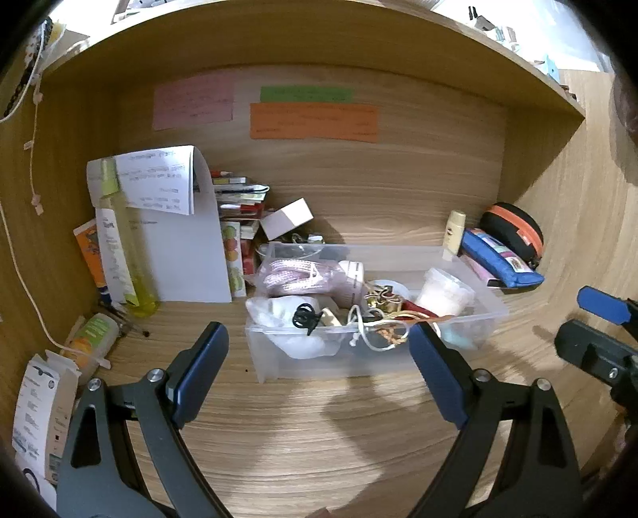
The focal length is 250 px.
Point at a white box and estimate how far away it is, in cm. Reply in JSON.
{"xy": [287, 217], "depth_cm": 34.3}
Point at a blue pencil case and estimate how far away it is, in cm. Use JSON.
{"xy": [499, 259], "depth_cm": 33.4}
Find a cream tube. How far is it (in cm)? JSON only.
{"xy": [455, 231], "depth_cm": 41.6}
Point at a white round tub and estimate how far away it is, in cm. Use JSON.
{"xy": [443, 295], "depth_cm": 22.9}
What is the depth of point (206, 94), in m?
0.299
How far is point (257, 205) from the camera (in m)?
0.290
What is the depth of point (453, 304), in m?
0.225
